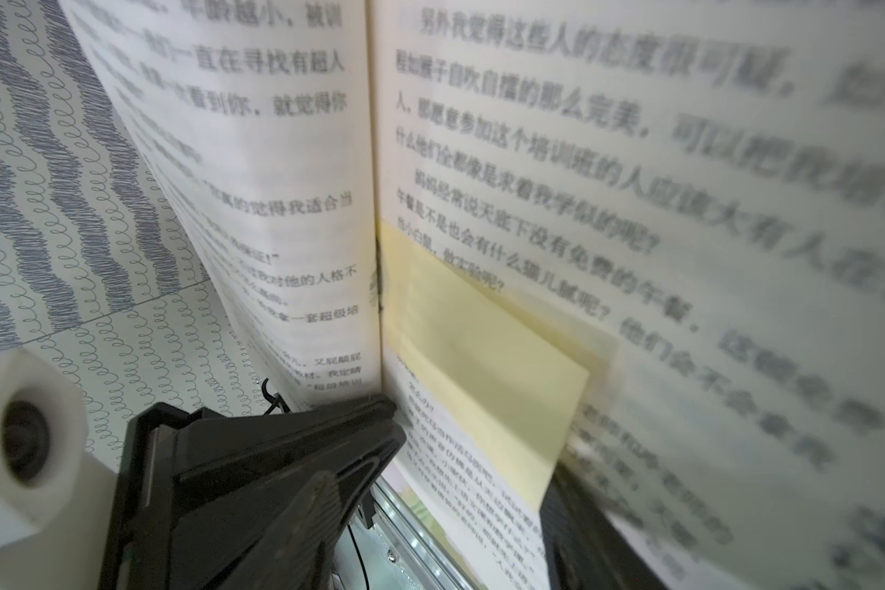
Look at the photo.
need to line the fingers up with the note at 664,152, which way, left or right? Right.
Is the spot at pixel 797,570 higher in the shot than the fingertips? No.
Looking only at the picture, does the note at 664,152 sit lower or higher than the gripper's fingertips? Higher.
